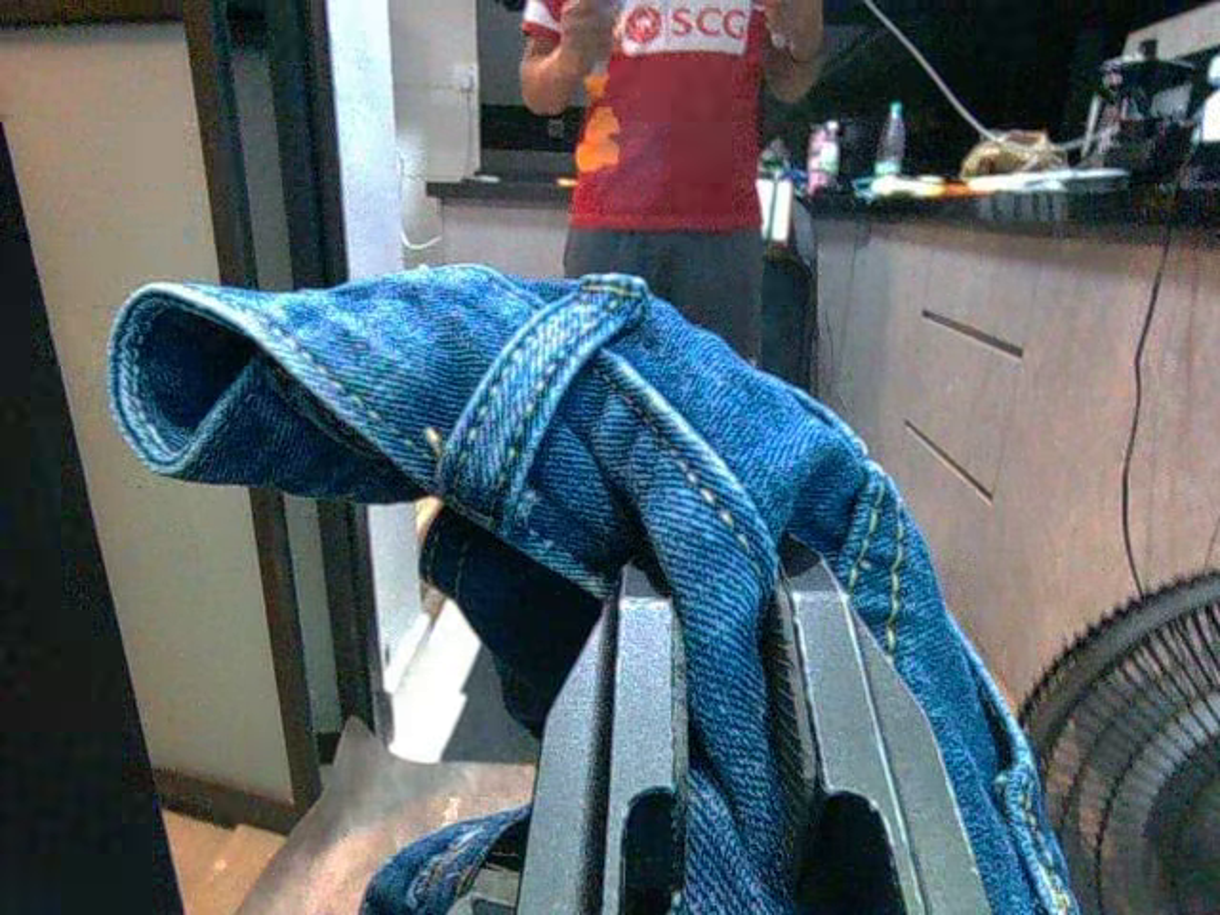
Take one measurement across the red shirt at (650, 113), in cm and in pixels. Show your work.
Actual span ≈ 26.4 cm
Edges: (588, 111), (757, 118)
Span in the image = sqrt((757 - 588)^2 + (118 - 111)^2) = 169 px
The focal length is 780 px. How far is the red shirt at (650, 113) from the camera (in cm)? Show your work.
Depth = focal length * actual span / span in the image = 780 * 26.4 / 169 = 121.8 cm
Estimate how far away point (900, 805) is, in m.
0.067
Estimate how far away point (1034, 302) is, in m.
1.137
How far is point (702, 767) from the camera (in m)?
0.083
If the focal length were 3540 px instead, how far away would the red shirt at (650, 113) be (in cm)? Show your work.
Depth = focal length * actual span / span in the image = 3540 * 26.4 / 169 = 553.0 cm
